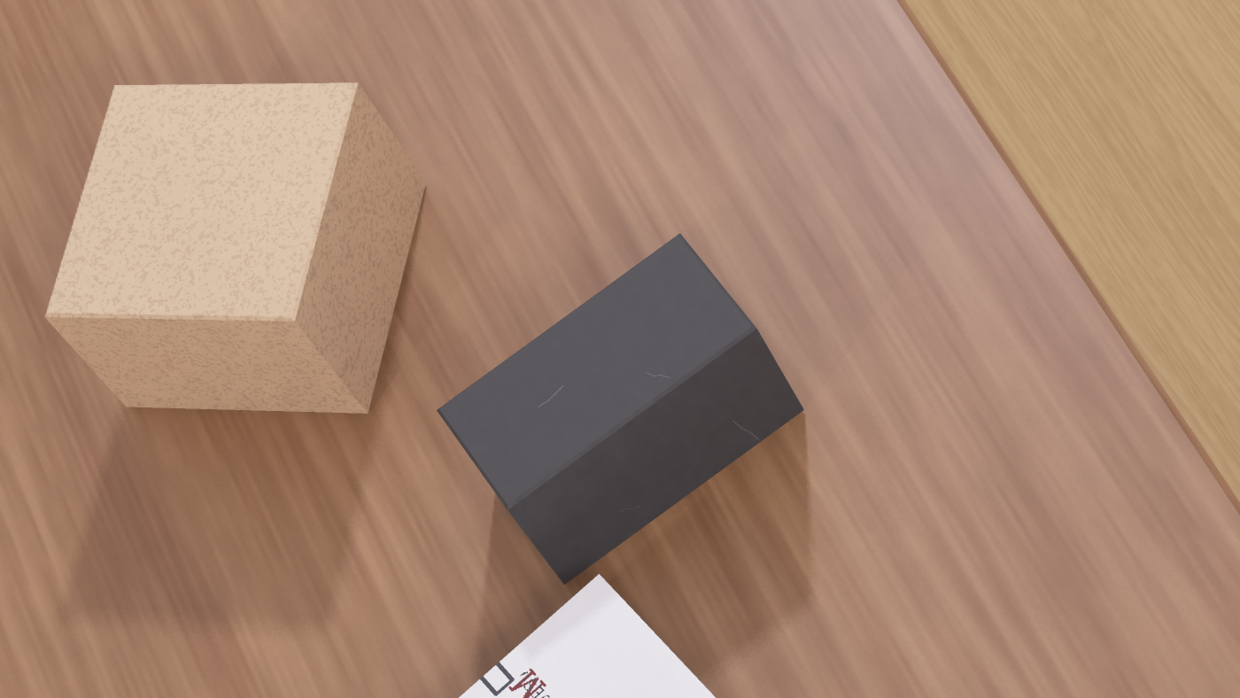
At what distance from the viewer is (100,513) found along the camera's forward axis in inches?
37.78

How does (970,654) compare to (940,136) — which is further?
(940,136)

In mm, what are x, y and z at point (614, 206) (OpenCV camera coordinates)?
(-2, -38, 955)

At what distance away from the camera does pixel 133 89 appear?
96.0 centimetres

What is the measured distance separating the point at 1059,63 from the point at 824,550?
94.0 centimetres

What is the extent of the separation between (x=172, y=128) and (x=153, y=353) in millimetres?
60

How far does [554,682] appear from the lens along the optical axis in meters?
0.87

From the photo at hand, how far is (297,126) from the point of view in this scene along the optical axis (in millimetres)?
936

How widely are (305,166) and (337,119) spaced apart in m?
0.01

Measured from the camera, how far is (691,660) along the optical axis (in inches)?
34.67

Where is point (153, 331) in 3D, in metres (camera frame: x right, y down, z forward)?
(-0.120, -0.004, 0.928)

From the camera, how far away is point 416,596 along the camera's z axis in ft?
3.00

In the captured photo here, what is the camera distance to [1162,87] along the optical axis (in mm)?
1763

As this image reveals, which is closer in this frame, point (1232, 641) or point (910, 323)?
point (1232, 641)

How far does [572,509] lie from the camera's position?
88.1cm

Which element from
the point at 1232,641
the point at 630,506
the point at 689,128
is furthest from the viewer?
the point at 689,128

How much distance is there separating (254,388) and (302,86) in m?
0.08
